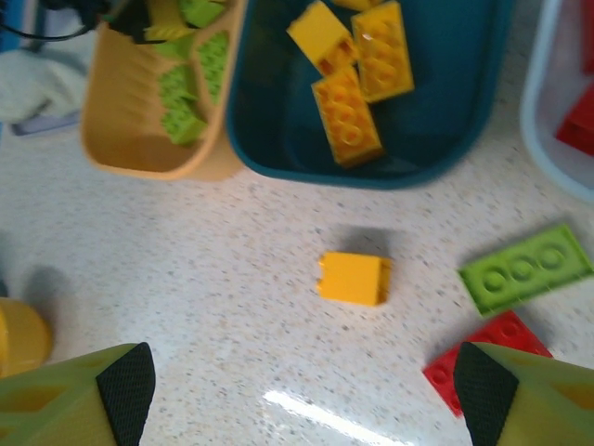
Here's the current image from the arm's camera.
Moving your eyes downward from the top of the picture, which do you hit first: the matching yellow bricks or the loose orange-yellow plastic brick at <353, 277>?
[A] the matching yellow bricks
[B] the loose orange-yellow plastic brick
[A] the matching yellow bricks
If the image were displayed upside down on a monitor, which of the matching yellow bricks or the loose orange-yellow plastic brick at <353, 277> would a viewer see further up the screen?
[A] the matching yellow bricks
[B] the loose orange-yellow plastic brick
[B] the loose orange-yellow plastic brick
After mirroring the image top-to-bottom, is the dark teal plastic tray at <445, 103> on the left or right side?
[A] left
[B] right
[B] right
